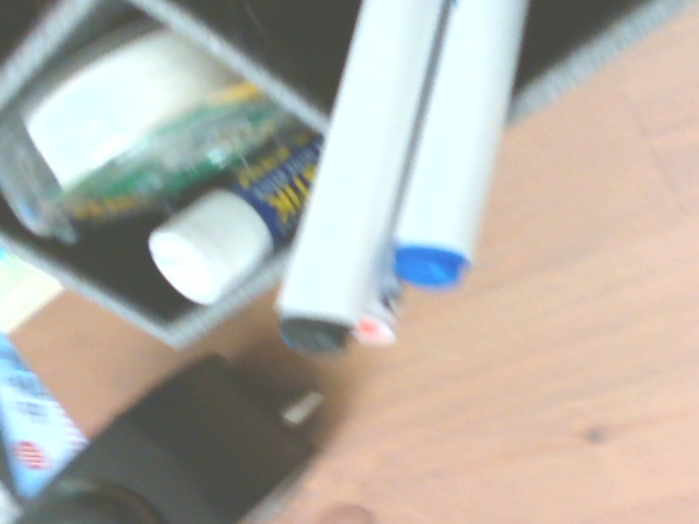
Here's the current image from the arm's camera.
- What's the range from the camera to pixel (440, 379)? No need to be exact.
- 34 centimeters
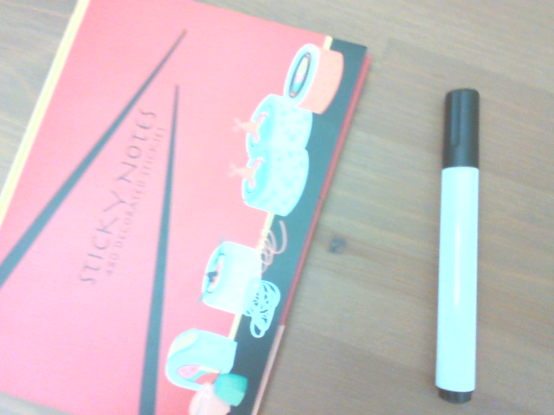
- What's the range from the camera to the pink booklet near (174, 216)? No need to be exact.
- 22 centimeters
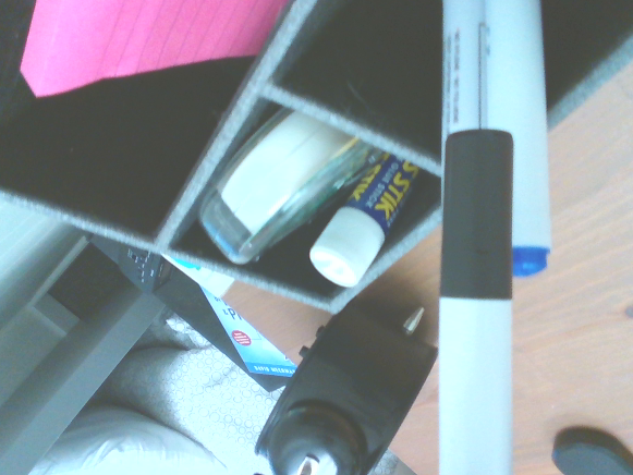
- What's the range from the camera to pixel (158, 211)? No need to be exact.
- 26 centimeters
